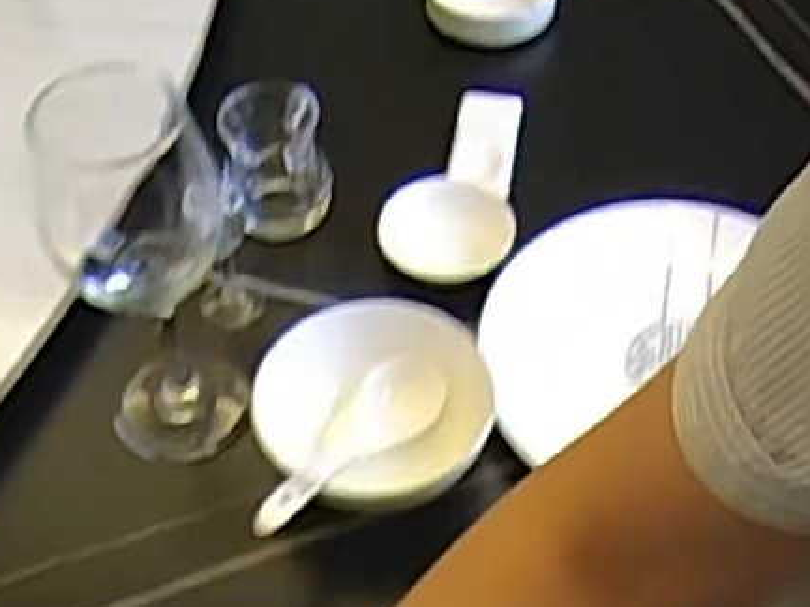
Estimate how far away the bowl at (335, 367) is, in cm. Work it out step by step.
Opposite edges: (250, 404), (495, 404)
True span parallel to the image plane: about 11.8 cm
Span in pixels = 495 - 250 = 245 px
Focal length: about 1280 px
Distance from the camera = focal length * true span / span in pixels = 1280 * 11.8 / 245 = 61.6 cm
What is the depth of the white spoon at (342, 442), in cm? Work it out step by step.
Opposite edges: (254, 514), (447, 384)
True span parallel to the image plane: about 10.9 cm
Span in pixels = sqrt((447 - 254)^2 + (514 - 384)^2) = 233 px
Distance from the camera = focal length * true span / span in pixels = 1280 * 10.9 / 233 = 59.9 cm
